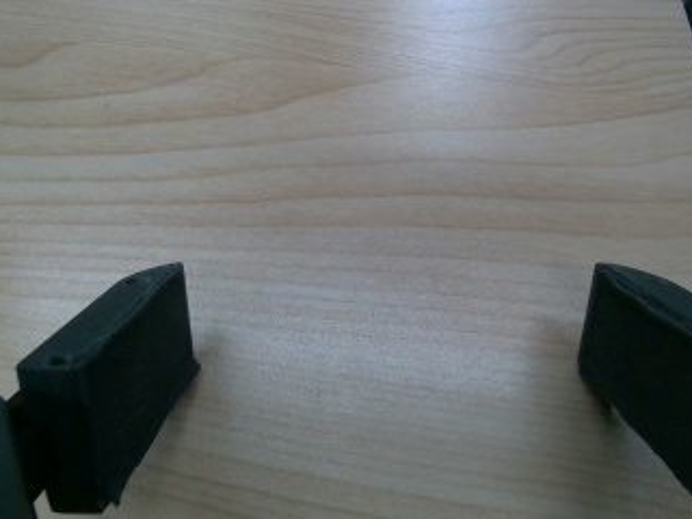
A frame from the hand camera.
How far does the camera sit from pixel x=370, y=496? Answer: about 3.5 in
How far does the camera sit from pixel x=489, y=98? Answer: about 5.5 in
How far does the camera sit from pixel x=271, y=44? Answer: about 5.9 in
How far does the camera sit from pixel x=280, y=130? Answer: about 5.2 in
How far does the camera sit from pixel x=667, y=197? Answer: about 4.8 in
How far does the camera sit from pixel x=314, y=474? Answer: about 3.6 in
Need depth of pixel x=511, y=440 from the camera. Answer: about 3.7 in
